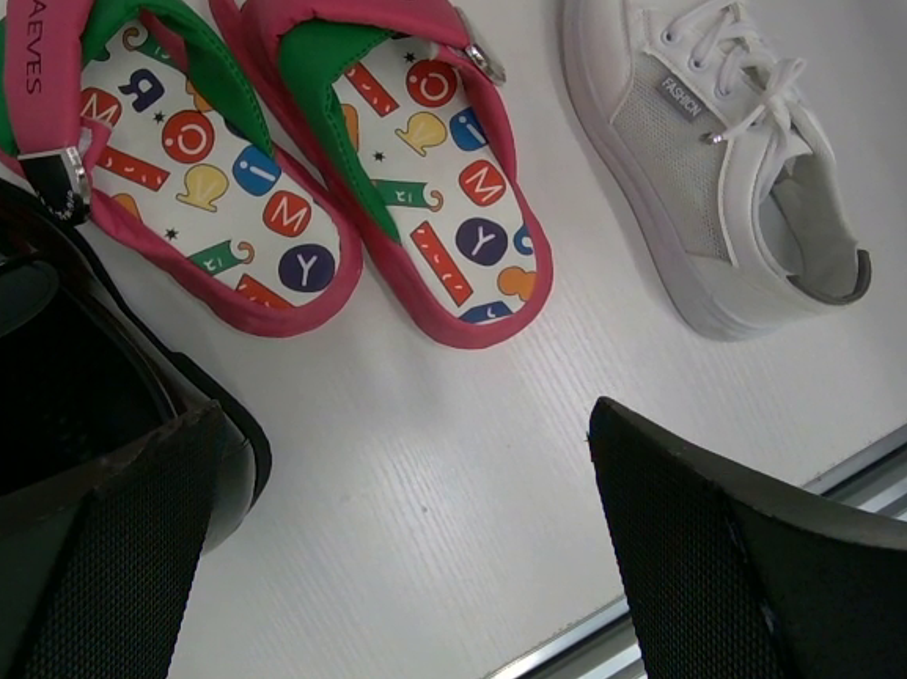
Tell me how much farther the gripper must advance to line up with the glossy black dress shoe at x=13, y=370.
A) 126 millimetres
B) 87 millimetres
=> B
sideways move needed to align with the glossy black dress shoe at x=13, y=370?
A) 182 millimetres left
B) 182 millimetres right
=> A
